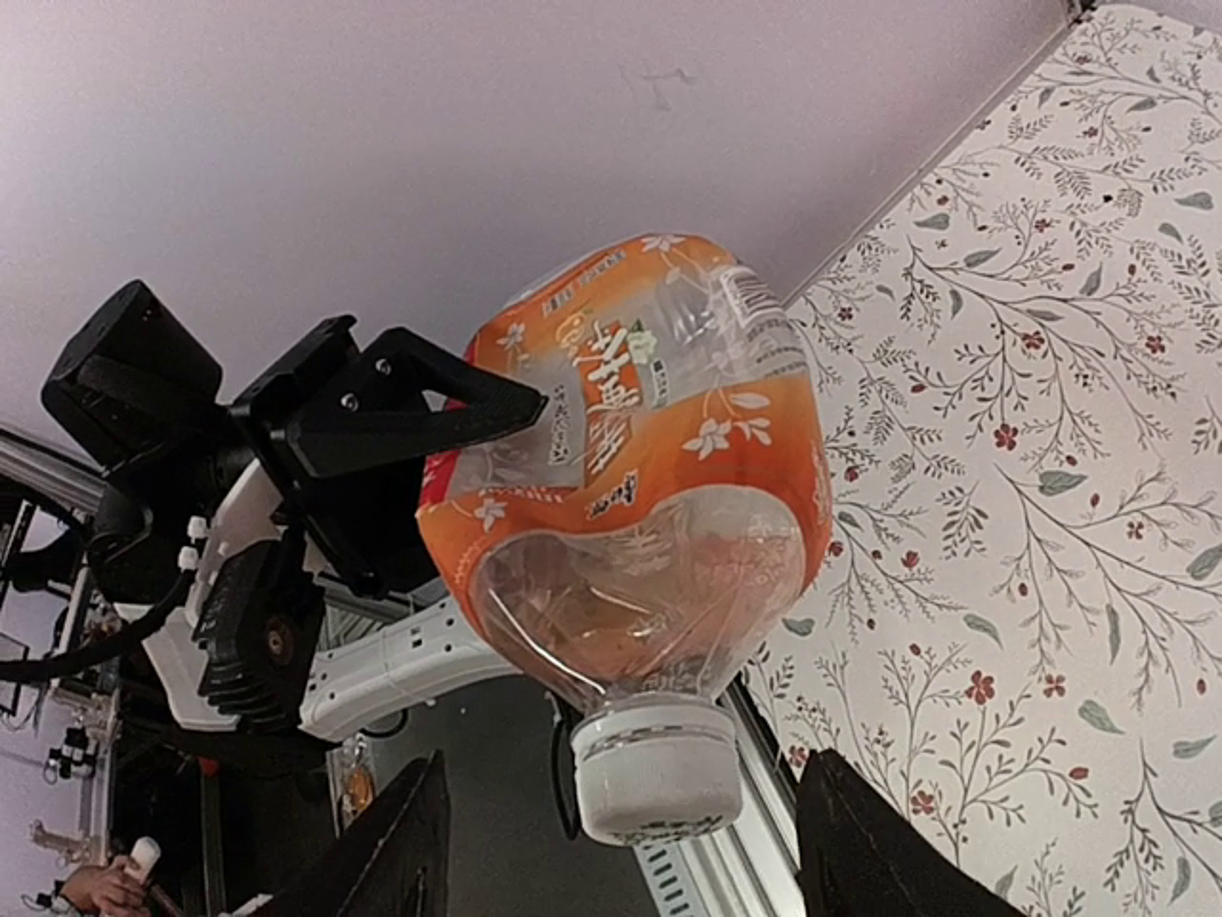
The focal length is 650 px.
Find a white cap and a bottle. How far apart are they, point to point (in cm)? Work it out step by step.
White cap: at (659, 778), depth ≈ 9.8 cm
Bottle: at (625, 543), depth ≈ 13.3 cm
Difference in the image plane ≈ 3.6 cm
Depth difference = 13.3 - 9.8 = 3.5 cm
Straight-line distance = √(difference in the image plane² + depth difference²) = √(3.6² + 3.5²) = 5.0 cm
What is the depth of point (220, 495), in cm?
24.4
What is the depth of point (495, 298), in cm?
51.9
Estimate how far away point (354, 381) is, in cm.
21.5
